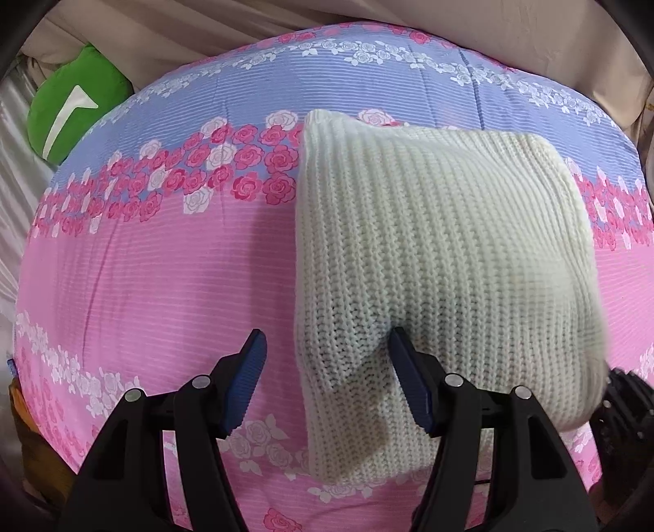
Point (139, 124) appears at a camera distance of 26.8 centimeters.
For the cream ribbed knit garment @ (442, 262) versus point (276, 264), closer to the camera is the cream ribbed knit garment @ (442, 262).
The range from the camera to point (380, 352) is 11.6 centimeters.
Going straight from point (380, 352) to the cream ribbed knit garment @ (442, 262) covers 5.3 centimeters.
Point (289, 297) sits 18.8 centimeters from the camera.
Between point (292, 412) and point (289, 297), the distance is 8.8 centimeters.
